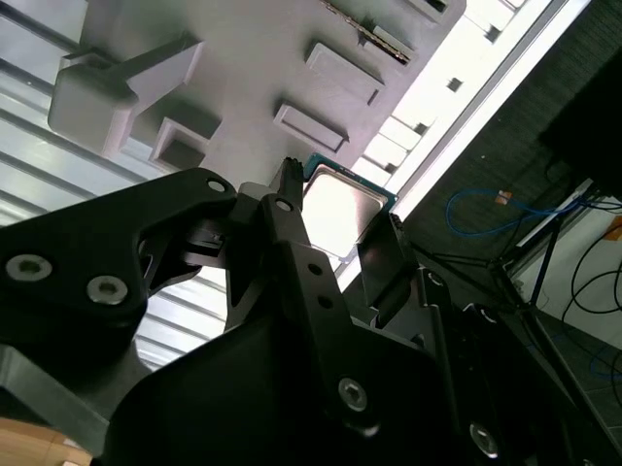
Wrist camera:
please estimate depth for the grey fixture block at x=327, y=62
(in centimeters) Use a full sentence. Looking through the camera, the grey fixture block at x=327, y=62 is about 26.3 cm away.
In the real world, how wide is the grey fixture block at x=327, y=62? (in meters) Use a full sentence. The grey fixture block at x=327, y=62 is roughly 0.017 m across.
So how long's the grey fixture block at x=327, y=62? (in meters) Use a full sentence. Based on the photo, the length of the grey fixture block at x=327, y=62 is estimated at 0.055 m.
